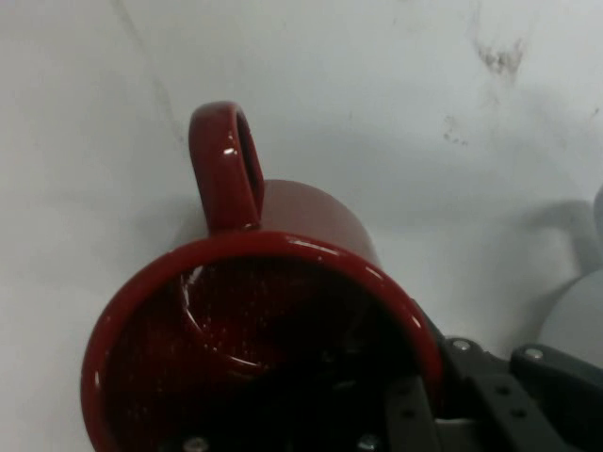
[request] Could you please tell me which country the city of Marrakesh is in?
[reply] Marrakesh is in Morocco.
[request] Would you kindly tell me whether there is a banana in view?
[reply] No, there is no banana in view.
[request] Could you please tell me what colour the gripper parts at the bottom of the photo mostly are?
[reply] The gripper parts are mostly black.
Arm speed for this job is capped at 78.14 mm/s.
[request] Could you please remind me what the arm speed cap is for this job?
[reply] 78.14 mm/s
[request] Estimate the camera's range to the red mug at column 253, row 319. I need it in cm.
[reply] 19 centimeters
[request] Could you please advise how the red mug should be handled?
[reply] Grip it gently by the handle or rim and avoid knocking it, as it may chip or break.
